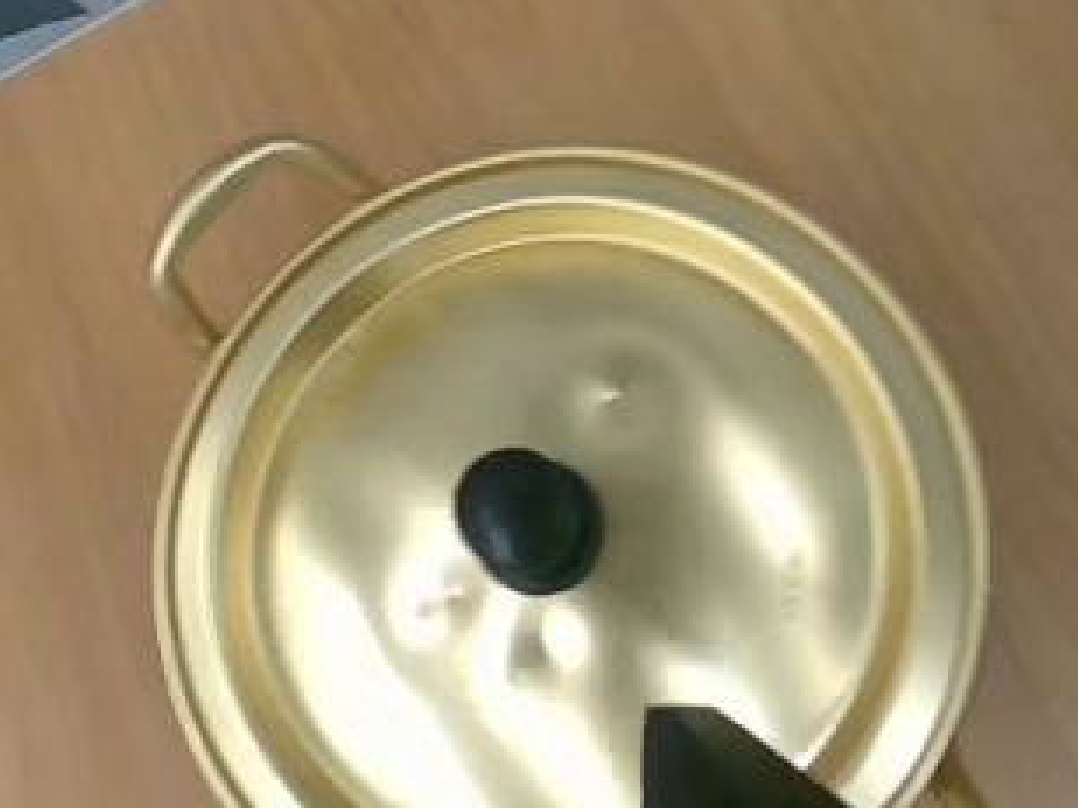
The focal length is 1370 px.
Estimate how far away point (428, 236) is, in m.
0.305
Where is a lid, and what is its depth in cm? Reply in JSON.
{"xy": [617, 512], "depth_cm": 28.4}
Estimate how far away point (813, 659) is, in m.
0.264
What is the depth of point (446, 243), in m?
0.305
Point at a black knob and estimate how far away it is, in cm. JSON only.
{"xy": [533, 519], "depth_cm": 25.3}
